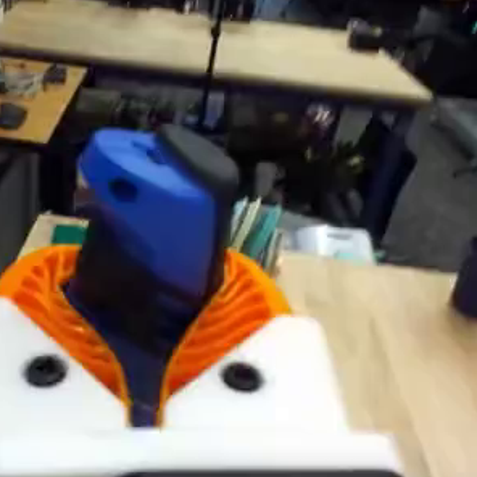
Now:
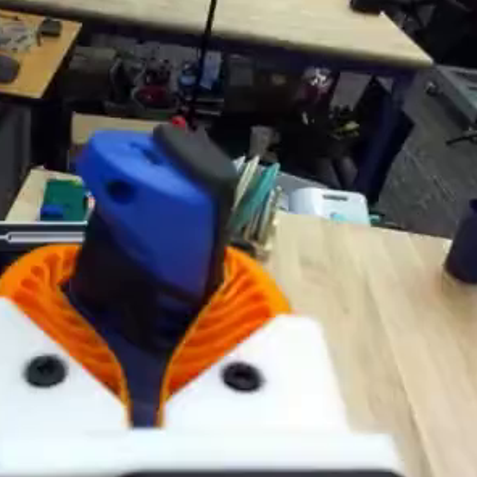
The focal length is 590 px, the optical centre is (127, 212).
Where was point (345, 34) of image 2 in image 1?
[344, 72]
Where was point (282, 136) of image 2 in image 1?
[287, 171]
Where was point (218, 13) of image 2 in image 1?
[219, 55]
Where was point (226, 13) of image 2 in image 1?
[227, 55]
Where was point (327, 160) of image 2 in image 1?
[333, 194]
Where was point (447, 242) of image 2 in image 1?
[451, 279]
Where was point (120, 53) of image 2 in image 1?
[124, 96]
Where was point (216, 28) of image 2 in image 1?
[218, 69]
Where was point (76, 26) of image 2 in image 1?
[81, 72]
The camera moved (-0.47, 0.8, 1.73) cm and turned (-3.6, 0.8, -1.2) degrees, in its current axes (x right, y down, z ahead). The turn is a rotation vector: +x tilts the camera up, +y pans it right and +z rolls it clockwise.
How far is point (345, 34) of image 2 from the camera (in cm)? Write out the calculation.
Same point in image 1: (344, 72)
Lens distortion: small
With the camera's turn undone = (344, 72) rotated by (3.6, -0.8, 1.2) degrees = (342, 38)
Shift in y = 38 - 34 = 4 px, too small to triangulate
Depth ≈ 220.8 cm
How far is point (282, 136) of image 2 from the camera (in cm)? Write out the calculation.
Same point in image 1: (287, 171)
Lens distortion: small
With the camera's turn undone = (287, 171) rotated by (3.6, -0.8, 1.2) degrees = (280, 137)
Shift in x = 280 - 282 = -2 px, too small to triangulate
Depth ≈ 265.8 cm
